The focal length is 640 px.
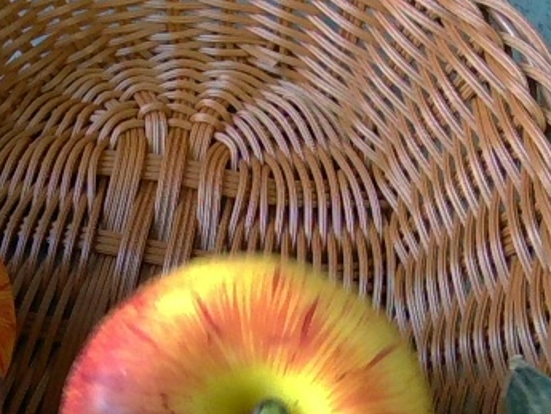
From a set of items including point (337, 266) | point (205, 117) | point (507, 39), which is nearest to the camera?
point (507, 39)

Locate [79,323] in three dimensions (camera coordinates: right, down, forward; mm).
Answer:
(-62, 37, 193)

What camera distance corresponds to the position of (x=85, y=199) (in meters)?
0.21

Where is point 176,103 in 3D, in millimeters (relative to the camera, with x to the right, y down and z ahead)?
(-37, -38, 237)

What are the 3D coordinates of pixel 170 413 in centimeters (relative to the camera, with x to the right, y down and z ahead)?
(-1.8, 3.6, 10.7)

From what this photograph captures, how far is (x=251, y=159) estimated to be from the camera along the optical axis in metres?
0.23

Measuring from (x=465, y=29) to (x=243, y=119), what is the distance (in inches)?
3.12

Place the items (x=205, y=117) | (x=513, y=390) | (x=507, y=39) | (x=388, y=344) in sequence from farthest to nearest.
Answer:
(x=205, y=117) → (x=507, y=39) → (x=388, y=344) → (x=513, y=390)

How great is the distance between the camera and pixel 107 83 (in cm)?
24.2

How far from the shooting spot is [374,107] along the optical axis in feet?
0.76

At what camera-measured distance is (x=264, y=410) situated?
0.353 feet

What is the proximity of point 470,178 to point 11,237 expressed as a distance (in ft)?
0.48

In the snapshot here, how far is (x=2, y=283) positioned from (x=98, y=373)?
0.06 meters

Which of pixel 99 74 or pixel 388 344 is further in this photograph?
pixel 99 74

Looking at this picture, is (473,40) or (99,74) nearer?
(473,40)

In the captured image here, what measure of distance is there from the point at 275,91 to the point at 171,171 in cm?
5.3

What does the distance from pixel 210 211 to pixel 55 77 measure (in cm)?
8.6

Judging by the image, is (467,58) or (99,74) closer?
(467,58)

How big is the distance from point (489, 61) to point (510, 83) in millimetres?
11

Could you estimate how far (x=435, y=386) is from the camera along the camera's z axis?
180mm

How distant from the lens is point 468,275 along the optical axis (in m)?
0.18

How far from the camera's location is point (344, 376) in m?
0.11

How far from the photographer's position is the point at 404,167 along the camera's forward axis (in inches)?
8.65
